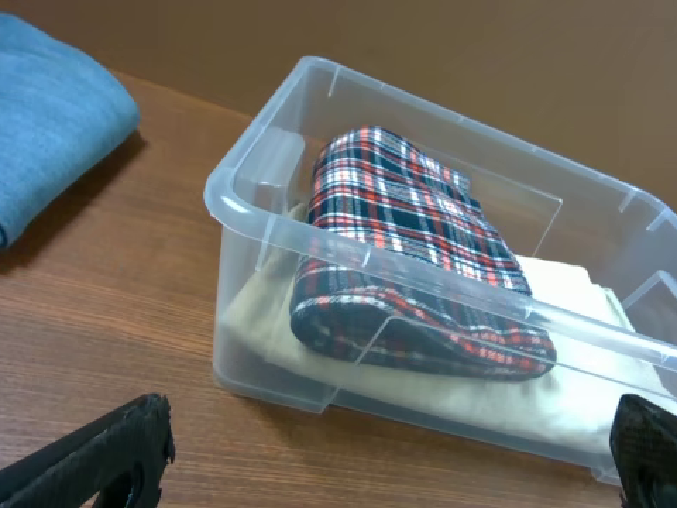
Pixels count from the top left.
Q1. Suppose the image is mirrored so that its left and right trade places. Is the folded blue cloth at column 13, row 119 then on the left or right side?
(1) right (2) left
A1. (1)

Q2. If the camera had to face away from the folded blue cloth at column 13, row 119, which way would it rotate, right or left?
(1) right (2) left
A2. (1)

